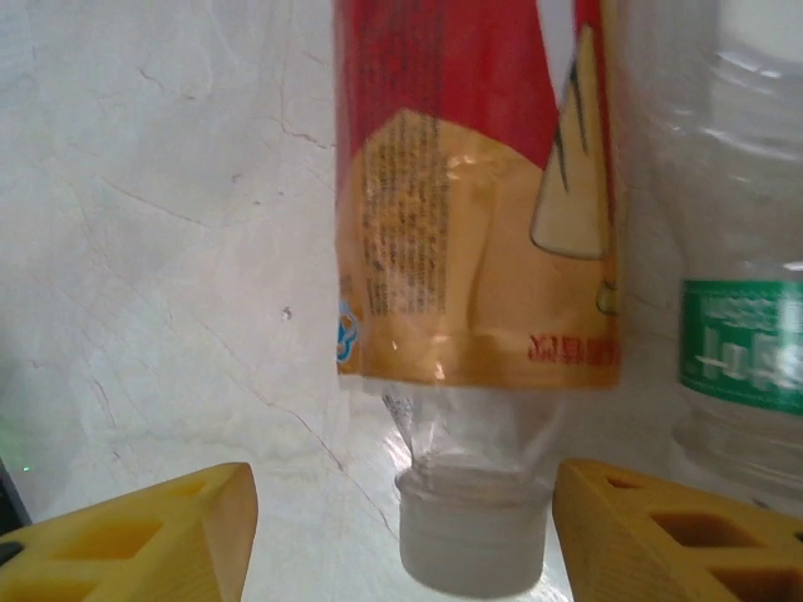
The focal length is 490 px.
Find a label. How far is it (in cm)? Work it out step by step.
Position in the image: (743, 326)
Edges: (741, 282), (741, 403)
Apparent span = 403 - 282 = 121 px
Physical span: about 1.8 cm
Depth = focal length * physical span / apparent span = 490 * 1.8 / 121 = 7.3 cm
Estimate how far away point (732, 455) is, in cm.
10.3
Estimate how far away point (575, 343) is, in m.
0.08
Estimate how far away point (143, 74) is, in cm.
22.8
